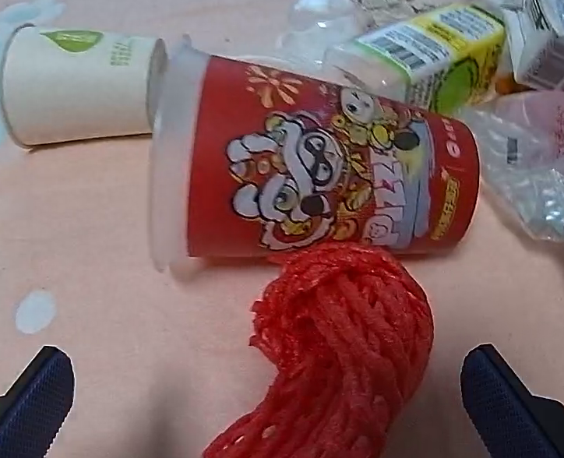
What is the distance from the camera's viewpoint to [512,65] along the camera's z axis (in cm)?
22.4

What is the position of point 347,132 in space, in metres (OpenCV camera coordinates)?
(0.022, -0.032, 0.156)

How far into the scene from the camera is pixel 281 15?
347mm

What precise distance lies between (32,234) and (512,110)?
0.253 metres

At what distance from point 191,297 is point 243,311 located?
0.075ft

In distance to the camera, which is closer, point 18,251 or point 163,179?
point 163,179

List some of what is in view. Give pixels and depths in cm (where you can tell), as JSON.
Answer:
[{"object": "red foam net", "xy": [334, 378]}, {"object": "red cup", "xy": [326, 167], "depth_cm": 15.3}, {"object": "white paper cup", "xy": [76, 87], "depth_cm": 22.1}]

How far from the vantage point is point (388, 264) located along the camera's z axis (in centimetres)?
14.8

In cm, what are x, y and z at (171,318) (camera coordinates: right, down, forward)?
(-4.4, 3.6, 18.7)

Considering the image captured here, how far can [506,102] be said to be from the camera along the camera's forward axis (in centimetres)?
22.9

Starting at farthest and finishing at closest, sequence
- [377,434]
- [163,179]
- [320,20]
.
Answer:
1. [320,20]
2. [163,179]
3. [377,434]

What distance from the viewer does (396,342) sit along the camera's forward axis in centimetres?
11.7

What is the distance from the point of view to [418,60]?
206mm

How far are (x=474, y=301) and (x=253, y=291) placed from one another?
0.092 m

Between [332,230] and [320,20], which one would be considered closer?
[332,230]

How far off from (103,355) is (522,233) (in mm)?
194

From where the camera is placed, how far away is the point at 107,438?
15.4cm

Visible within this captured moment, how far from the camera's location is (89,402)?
163mm
